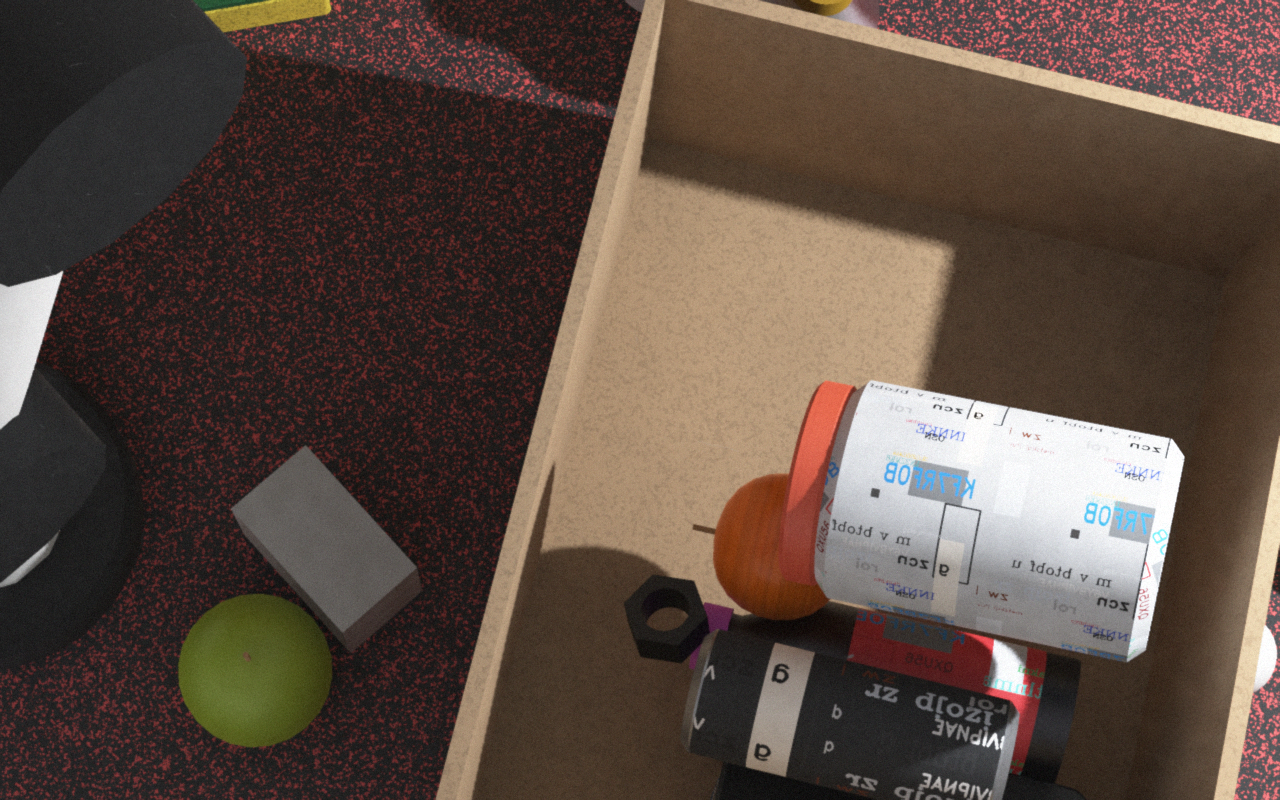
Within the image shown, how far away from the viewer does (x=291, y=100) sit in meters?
1.23

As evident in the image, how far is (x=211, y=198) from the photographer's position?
3.997 ft

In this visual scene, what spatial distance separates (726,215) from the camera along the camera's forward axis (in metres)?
1.22

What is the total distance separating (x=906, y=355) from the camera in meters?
1.21

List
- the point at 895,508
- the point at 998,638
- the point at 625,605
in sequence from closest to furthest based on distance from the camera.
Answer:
the point at 895,508
the point at 625,605
the point at 998,638

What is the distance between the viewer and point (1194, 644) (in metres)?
1.10

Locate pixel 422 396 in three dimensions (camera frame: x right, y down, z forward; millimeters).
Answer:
(-102, -2, 1197)

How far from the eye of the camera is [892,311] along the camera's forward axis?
1.22 m

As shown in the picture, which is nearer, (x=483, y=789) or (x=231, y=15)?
(x=483, y=789)

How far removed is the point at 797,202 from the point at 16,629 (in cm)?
41.3

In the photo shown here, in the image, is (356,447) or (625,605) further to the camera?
(356,447)

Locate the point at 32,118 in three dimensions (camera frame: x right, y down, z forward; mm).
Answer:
(-179, -83, 753)

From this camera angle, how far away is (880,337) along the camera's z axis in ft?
3.97

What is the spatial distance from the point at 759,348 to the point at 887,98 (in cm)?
14.9

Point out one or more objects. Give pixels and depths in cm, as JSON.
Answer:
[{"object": "can", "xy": [845, 723], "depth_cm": 104.2}, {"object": "nut", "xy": [657, 600], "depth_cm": 111.2}]

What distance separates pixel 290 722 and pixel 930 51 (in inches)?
15.64

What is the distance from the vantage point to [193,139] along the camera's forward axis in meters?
0.83

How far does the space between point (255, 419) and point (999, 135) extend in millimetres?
366
